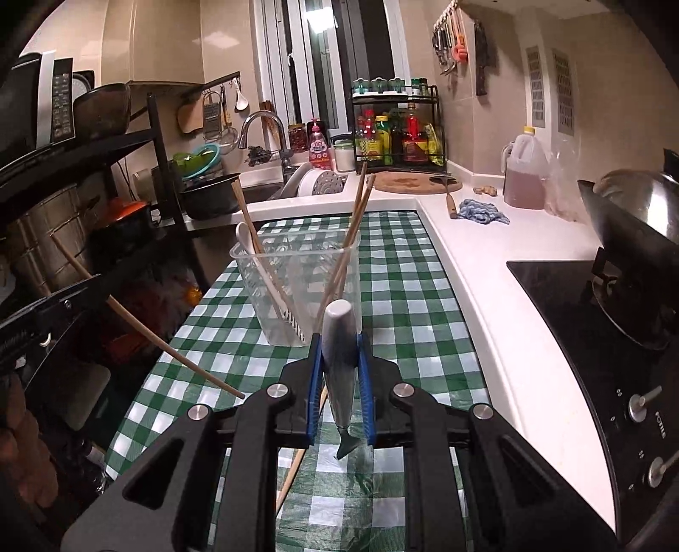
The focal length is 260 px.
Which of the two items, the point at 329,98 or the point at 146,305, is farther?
the point at 329,98

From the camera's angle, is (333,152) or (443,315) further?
(333,152)

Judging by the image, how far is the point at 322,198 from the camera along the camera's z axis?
0.803 meters

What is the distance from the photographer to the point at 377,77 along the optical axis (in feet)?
3.373

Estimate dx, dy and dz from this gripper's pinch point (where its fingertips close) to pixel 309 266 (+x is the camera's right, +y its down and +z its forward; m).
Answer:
(-0.034, -0.049, 0.157)

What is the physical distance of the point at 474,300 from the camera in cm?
31.7

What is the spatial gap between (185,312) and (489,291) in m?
1.057

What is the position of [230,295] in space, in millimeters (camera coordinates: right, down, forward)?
(-218, 34, 491)

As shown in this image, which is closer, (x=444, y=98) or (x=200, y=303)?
(x=200, y=303)

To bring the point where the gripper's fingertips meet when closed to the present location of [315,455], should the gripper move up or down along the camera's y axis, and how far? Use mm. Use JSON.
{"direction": "down", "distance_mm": 147}

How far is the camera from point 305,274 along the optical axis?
11.55 inches

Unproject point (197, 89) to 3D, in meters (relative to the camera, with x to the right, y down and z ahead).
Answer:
(-0.789, -1.050, 1.006)

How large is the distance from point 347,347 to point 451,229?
49.0cm

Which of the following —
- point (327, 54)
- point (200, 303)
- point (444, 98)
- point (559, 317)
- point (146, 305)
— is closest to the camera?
point (559, 317)

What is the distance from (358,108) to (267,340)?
1.088 m

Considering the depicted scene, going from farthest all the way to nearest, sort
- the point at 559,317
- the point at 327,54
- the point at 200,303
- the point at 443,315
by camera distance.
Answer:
the point at 327,54
the point at 200,303
the point at 443,315
the point at 559,317

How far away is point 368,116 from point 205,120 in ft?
2.917

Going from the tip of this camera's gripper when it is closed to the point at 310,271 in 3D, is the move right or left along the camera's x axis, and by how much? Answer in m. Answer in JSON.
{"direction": "left", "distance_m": 0.033}

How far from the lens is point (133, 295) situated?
669mm

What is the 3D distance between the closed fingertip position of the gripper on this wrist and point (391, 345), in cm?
23.2

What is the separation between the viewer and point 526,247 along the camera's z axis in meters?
0.424

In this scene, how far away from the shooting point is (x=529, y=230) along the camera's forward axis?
1.606 ft

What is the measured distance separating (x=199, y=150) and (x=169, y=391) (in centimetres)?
128.9

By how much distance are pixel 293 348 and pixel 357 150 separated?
38.60 inches

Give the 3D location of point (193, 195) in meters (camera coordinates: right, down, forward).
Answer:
(-0.459, -0.260, 0.700)

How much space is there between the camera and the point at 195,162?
1024 millimetres

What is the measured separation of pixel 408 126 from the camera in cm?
95.6
